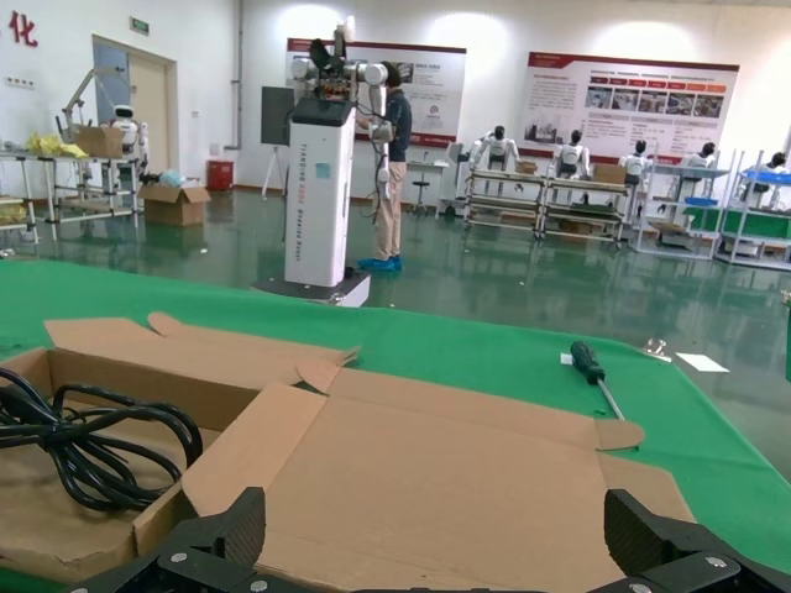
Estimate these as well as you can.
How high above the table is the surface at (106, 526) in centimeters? 0.0cm
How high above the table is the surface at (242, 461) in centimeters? 5.9cm
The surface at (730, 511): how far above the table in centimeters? 0.0cm
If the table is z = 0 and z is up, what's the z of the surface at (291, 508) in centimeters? 4.8cm
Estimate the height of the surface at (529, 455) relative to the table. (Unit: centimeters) 5.0cm
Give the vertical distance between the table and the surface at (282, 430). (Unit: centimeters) 5.7cm
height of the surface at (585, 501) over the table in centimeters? 4.6cm
